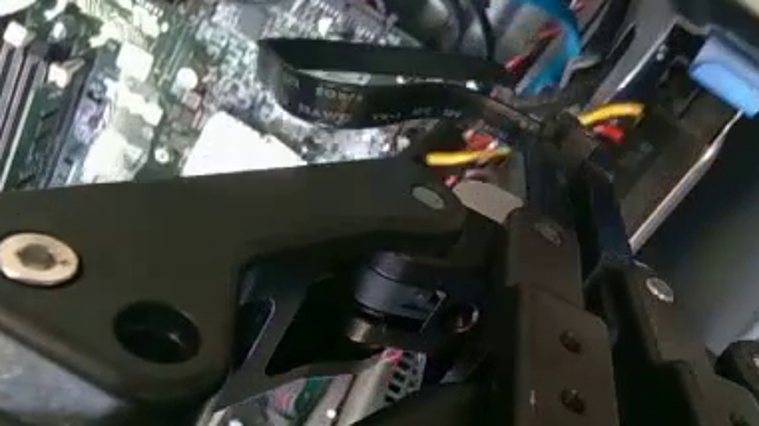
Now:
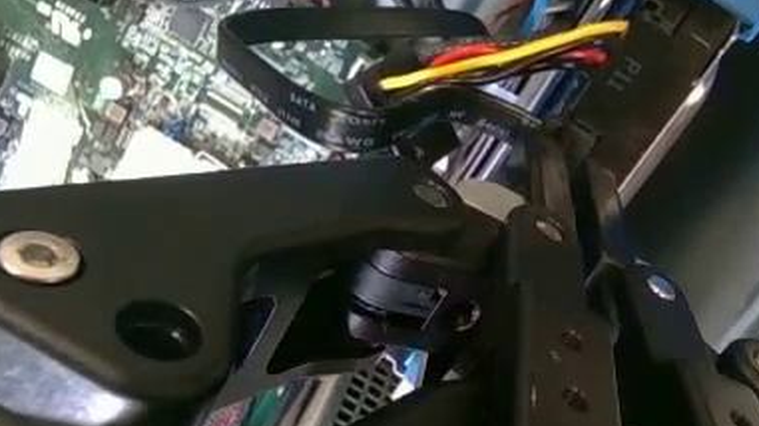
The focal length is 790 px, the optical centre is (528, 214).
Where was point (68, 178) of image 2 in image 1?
[151, 154]
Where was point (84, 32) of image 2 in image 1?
[162, 25]
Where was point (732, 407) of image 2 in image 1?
on the gripper
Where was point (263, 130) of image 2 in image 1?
hidden
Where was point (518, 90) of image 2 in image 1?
hidden
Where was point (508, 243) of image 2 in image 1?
on the gripper
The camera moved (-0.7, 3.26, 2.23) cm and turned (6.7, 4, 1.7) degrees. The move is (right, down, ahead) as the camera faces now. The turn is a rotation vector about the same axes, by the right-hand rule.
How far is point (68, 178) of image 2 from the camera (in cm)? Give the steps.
Same point in image 1: (151, 154)
Lens distortion: small
Corrected for the turn = (151, 154) rotated by (-6.7, -4, -1.7) degrees = (81, 258)
Disparity in y = 258 - 178 = 80 px
Pixels from centre = 258 - 214 = 44 px
Depth = (focal length × move down - pixels from centre × move ahead) / disparity = (790 × 3.26 - 44 × 2.23) / 80 = (2575.4 - 98.12) / 80 = 2477.28 / 80 = 31.0 cm
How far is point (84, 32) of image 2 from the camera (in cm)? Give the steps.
Same point in image 1: (162, 25)
Lens distortion: small
Corrected for the turn = (162, 25) rotated by (-6.7, -4, -1.7) degrees = (97, 127)
Disparity in y = 127 - 32 = 95 px
Pixels from centre = 127 - 214 = -87 px
Depth = (focal length × move down - pixels from centre × move ahead) / disparity = (790 × 3.26 - (-87) × 2.23) / 95 = (2575.4 - (-194.01)) / 95 = 2769.41 / 95 = 29.2 cm
